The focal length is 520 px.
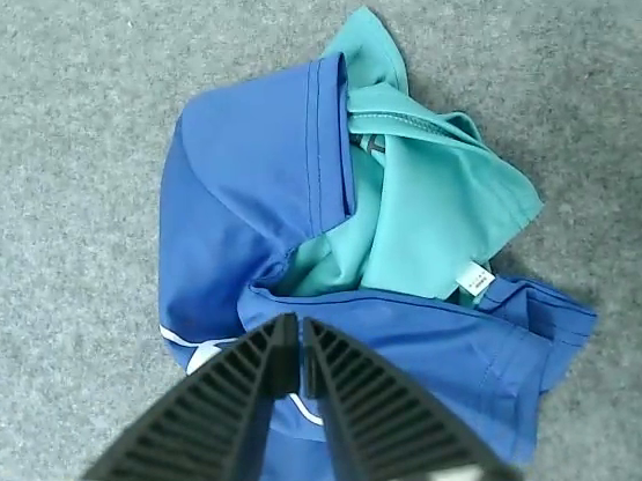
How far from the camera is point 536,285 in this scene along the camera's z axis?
0.868ft

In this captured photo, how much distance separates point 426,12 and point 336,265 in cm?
16.4

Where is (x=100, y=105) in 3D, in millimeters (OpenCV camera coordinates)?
(-157, -96, 376)

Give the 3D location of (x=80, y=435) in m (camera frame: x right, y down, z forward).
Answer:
(-0.160, 0.130, 0.352)

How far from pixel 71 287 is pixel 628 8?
384mm

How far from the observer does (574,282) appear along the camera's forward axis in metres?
0.274

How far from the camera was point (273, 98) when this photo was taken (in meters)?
0.260

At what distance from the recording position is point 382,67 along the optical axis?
11.98 inches

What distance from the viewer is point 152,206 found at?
354 mm

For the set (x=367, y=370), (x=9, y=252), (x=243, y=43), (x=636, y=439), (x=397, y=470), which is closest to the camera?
(x=397, y=470)

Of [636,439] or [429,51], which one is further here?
[429,51]

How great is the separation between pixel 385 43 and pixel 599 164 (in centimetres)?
13.7

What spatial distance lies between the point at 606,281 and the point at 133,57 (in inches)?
13.15

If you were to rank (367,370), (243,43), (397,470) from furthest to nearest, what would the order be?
(243,43)
(367,370)
(397,470)

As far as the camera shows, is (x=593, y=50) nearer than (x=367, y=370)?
No

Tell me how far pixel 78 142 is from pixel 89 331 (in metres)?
0.134

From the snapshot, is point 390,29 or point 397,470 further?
point 390,29

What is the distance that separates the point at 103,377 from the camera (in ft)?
1.152

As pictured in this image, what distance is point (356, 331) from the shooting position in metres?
0.260

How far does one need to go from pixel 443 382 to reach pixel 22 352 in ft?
0.968

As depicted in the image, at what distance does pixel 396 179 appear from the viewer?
0.848 feet

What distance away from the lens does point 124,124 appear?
1.207ft

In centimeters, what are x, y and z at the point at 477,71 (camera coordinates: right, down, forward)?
(9.0, -9.8, 30.0)
